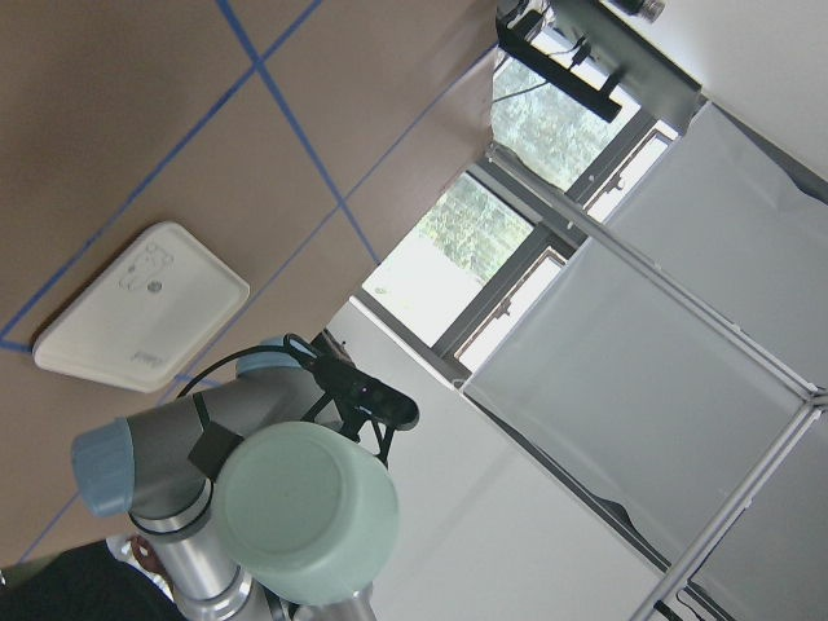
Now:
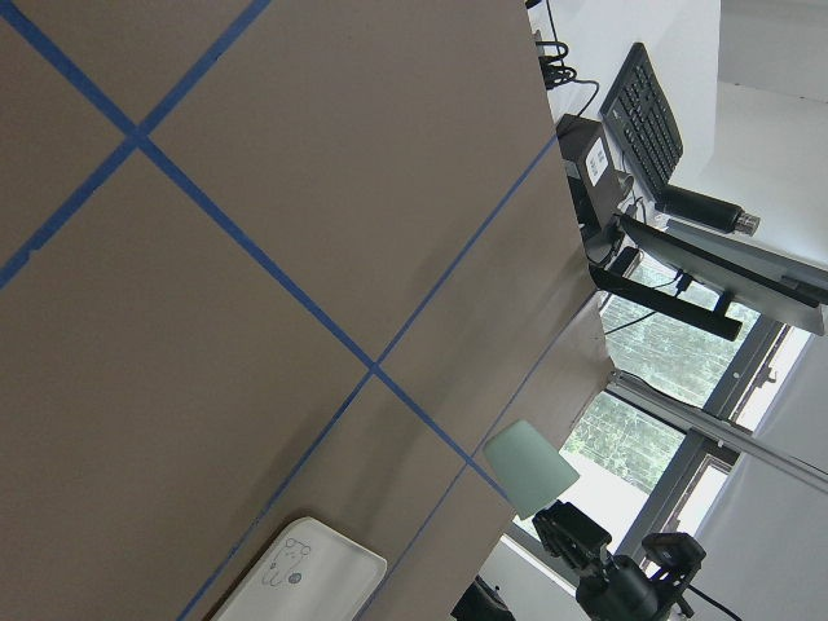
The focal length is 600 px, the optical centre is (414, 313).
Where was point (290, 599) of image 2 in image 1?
[148, 308]
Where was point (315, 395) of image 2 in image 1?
[188, 78]
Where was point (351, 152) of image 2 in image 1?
out of view
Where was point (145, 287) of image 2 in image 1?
out of view
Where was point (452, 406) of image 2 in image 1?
[334, 137]
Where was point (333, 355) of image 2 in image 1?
[213, 32]
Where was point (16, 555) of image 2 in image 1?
out of view
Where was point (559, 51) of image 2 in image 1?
out of view
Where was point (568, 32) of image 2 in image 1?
out of view
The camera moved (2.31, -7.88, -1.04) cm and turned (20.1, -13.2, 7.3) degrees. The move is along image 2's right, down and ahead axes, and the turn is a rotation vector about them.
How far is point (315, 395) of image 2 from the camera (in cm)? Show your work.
Match in image 1: (188, 78)
Lens distortion: small
Without the rotation = (188, 78) rotated by (-20.1, 13.2, -7.3) degrees = (333, 325)
Parallax in y = 325 - 395 = -70 px
Pixels from centre = 325 - 313 = 12 px
Depth = (focal length * move down - pixels from centre * move ahead) / parallax = (600 * (-7.88) - 12 * (-1.04)) / (-70) = (-4728 - (-12.48)) / (-70) = -4715.52 / (-70) = 67.4 cm
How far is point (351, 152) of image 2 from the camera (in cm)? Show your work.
Match in image 1: out of view, so can't triangulate
Estimated depth ≈ 56.2 cm
